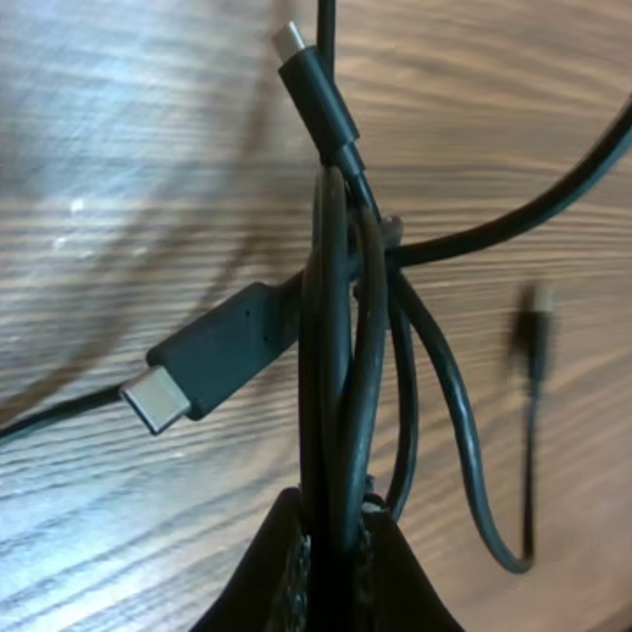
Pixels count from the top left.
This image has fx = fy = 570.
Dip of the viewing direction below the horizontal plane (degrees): 58
